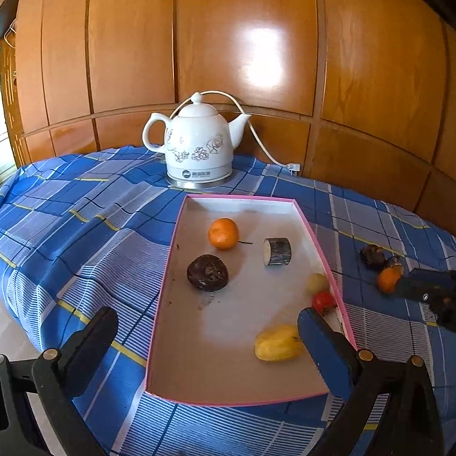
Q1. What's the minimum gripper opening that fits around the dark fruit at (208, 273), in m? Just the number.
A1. 0.04

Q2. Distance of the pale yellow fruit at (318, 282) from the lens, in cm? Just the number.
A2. 22

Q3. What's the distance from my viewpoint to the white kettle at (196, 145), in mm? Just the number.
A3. 381

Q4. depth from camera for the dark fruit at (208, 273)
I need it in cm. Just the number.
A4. 23

